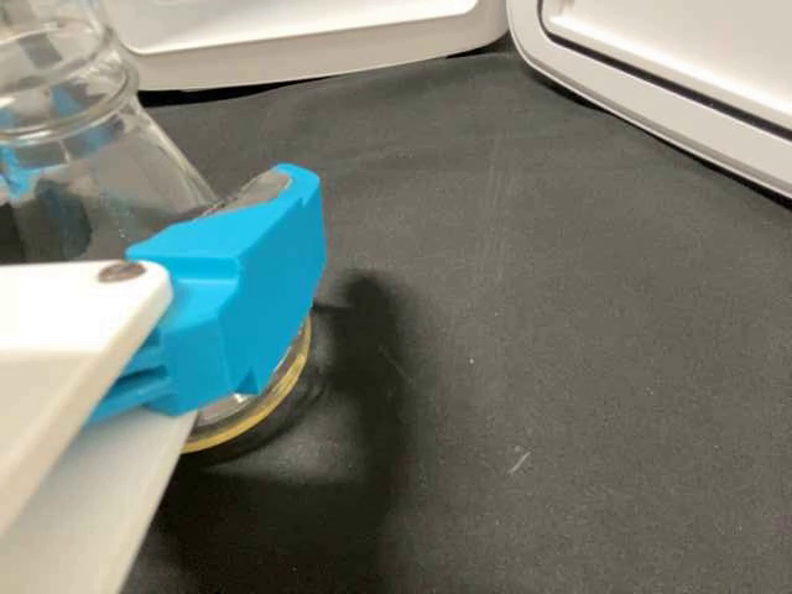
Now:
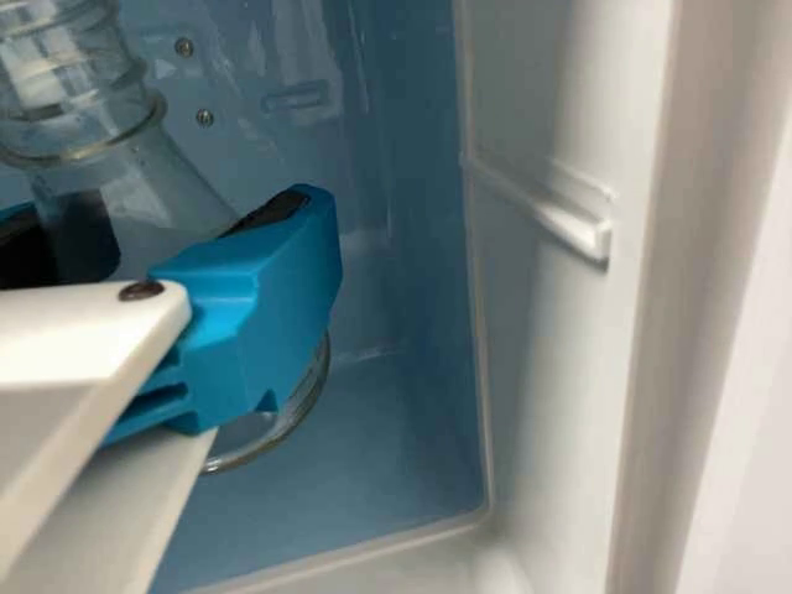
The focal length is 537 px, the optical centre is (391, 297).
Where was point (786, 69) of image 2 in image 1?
out of view
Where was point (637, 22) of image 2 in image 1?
out of view
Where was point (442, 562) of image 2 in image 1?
out of view
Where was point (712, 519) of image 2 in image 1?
out of view
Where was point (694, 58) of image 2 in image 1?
out of view
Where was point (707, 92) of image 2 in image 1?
out of view
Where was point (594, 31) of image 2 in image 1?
out of view
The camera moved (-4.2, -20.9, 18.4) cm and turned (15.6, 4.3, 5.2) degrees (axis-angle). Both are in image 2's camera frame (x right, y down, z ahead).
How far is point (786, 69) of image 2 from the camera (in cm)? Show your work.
Match in image 1: out of view, so can't triangulate
Estimated depth ≈ 7.5 cm
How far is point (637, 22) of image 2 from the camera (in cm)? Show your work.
Match in image 1: out of view, so can't triangulate
Estimated depth ≈ 8.2 cm
